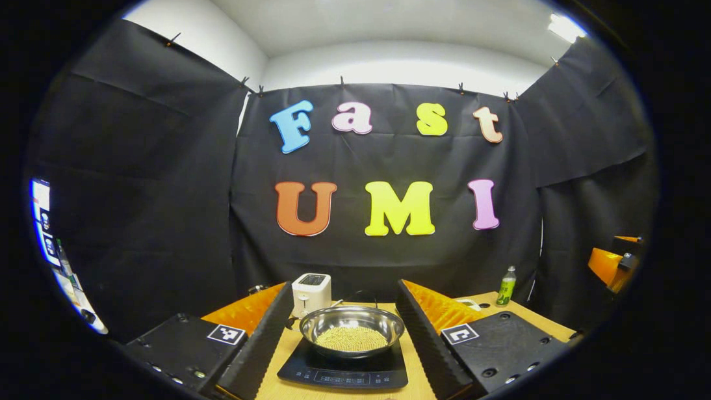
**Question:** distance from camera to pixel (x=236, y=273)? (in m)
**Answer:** around 0.954 metres

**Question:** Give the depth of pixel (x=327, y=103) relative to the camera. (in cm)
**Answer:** around 115.8 centimetres

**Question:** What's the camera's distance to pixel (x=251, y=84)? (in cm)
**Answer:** around 121.9 centimetres

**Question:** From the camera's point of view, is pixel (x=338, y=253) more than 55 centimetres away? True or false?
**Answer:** true

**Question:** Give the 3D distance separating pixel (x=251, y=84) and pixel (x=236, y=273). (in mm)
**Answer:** around 1503 millimetres

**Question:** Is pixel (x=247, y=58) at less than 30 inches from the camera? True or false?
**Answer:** false

